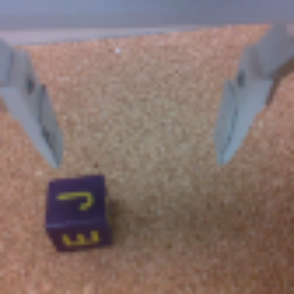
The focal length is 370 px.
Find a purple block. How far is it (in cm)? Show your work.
Pixel: (75, 215)
Opposite edges: (72, 181), (80, 247)
Size in the image = √((80 - 72)² + (247 - 181)²) = 66 px
Physical size ≈ 4.1 cm
Depth = focal length · physical size / size in the image = 370 · 4.1 / 66 = 23.0 cm
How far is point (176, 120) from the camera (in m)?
0.31
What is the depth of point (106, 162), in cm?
28.2
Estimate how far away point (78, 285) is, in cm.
22.6
